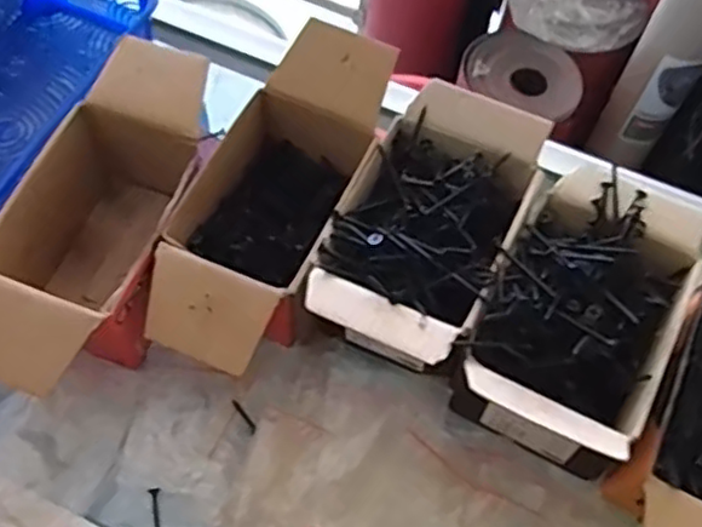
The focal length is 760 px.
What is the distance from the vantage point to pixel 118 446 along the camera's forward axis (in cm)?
43.7

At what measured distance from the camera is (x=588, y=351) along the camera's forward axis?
399 mm

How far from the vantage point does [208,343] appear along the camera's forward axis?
41.3 centimetres

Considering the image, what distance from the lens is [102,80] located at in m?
0.46

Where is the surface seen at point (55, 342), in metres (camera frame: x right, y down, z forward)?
(-0.154, 0.041, 0.398)

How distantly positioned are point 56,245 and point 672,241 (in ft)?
1.22

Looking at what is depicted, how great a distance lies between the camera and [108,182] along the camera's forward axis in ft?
1.69

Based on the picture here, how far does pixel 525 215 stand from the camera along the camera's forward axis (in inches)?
17.25

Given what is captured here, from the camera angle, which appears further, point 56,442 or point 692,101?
point 692,101

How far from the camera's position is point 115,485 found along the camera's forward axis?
16.86 inches

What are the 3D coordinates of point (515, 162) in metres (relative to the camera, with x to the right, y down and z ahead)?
(0.096, -0.059, 0.446)

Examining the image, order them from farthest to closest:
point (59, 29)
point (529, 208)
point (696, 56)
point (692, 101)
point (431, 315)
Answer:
point (692, 101) > point (696, 56) > point (59, 29) > point (529, 208) > point (431, 315)

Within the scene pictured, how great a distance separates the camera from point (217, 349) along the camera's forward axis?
1.349 ft

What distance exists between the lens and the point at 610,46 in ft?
4.53

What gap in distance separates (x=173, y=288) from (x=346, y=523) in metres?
0.16

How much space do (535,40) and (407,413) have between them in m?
1.10

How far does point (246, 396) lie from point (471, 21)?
4.052ft

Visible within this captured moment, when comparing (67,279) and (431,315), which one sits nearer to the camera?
(431,315)

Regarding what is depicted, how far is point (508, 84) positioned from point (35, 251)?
3.353 ft

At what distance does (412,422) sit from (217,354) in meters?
0.12

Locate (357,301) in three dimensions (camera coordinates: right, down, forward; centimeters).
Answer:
(0.3, 1.9, 39.8)

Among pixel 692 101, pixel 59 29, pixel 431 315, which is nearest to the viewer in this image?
pixel 431 315

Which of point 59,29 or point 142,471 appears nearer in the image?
point 142,471
